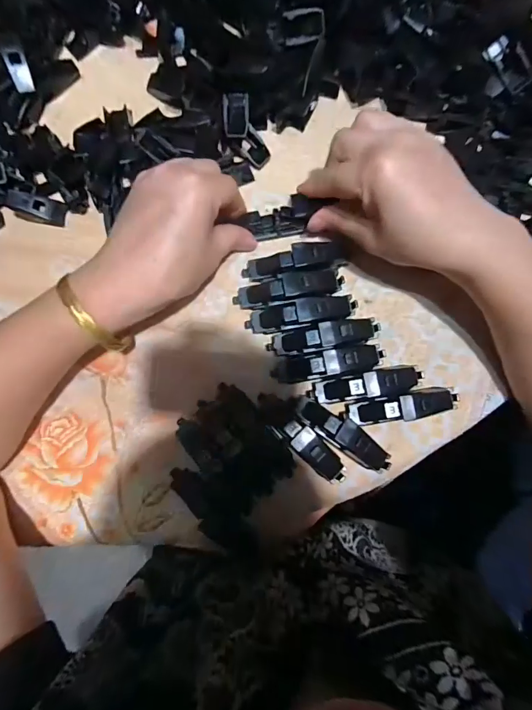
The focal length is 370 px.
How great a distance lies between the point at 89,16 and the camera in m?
0.306

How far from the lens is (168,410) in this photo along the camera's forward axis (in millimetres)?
280

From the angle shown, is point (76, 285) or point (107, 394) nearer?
point (76, 285)

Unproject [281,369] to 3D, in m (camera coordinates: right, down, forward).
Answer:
(0.012, 0.011, 0.282)

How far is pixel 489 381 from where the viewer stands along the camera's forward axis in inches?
11.00

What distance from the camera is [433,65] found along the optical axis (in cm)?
28.0

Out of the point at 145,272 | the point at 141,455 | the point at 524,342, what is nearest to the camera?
the point at 145,272

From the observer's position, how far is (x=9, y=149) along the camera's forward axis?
0.983 ft

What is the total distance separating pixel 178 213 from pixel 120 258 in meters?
0.042

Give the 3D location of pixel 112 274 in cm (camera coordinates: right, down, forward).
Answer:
(-8.8, -4.6, 21.3)

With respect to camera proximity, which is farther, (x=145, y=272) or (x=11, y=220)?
(x=11, y=220)

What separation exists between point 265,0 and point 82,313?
0.273 m

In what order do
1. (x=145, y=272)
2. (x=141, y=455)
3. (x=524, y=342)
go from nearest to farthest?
1. (x=145, y=272)
2. (x=524, y=342)
3. (x=141, y=455)

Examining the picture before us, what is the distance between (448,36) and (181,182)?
24.0 cm

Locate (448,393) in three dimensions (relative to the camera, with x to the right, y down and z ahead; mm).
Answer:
(133, 28, 271)

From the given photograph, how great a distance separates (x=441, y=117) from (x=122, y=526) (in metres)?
0.394

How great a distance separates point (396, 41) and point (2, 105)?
31.5 centimetres

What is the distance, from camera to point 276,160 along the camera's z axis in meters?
0.299

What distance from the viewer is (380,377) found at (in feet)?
0.863

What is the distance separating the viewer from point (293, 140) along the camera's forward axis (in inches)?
11.88

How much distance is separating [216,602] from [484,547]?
31.4 centimetres

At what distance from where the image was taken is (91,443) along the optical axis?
28.1 centimetres
